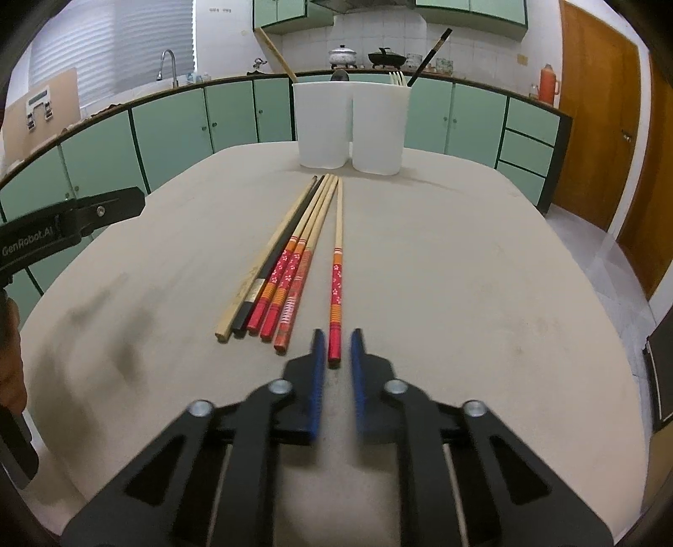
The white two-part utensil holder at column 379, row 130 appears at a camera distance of 279 mm.
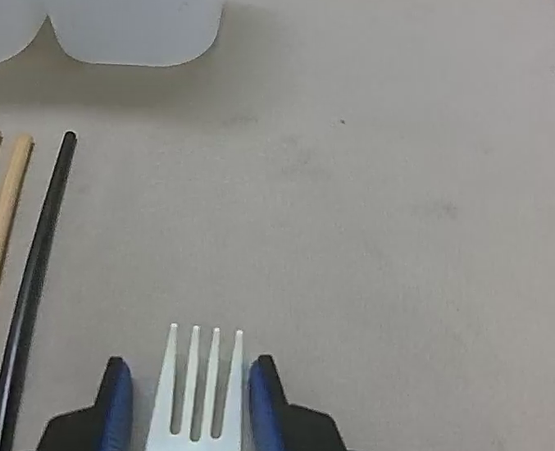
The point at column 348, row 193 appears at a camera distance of 167 mm.
